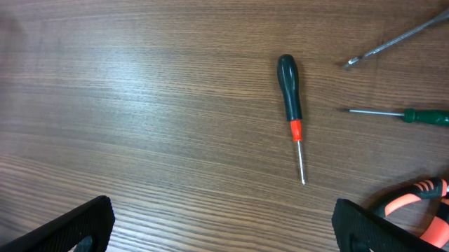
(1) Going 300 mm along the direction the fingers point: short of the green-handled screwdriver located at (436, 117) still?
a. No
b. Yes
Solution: a
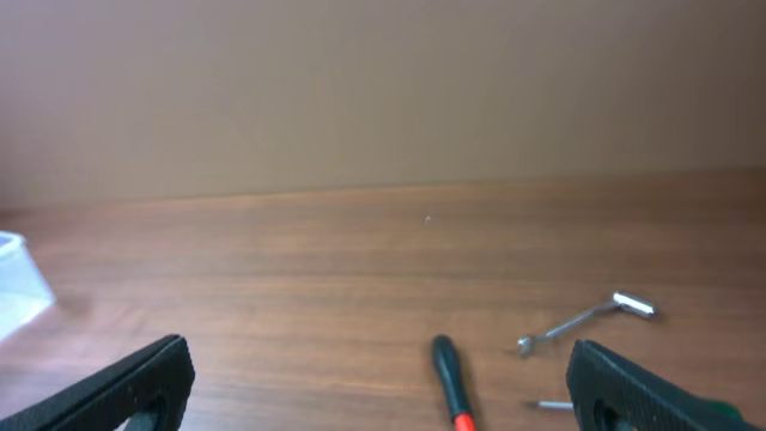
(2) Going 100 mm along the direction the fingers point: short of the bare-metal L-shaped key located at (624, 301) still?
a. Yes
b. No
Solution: a
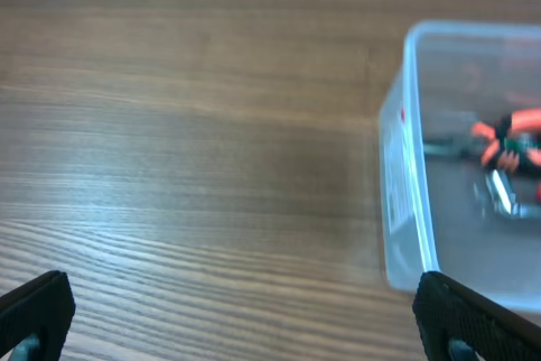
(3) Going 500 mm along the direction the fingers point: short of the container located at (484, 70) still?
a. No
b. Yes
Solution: a
